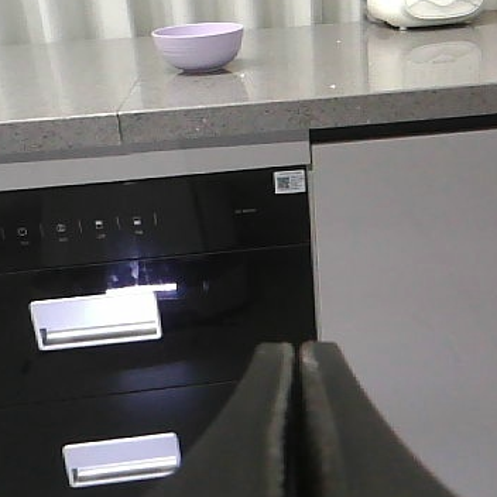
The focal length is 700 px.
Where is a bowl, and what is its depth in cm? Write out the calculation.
Location: (196, 47)
Edges: (160, 50), (240, 44)
Size in the image = sqrt((240 - 160)^2 + (50 - 44)^2) = 80 px
Physical size: about 11.4 cm
Distance from the camera = focal length * physical size / size in the image = 700 * 11.4 / 80 = 99.8 cm
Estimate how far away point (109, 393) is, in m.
1.00
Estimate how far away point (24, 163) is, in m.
0.85
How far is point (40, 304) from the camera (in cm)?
93.4
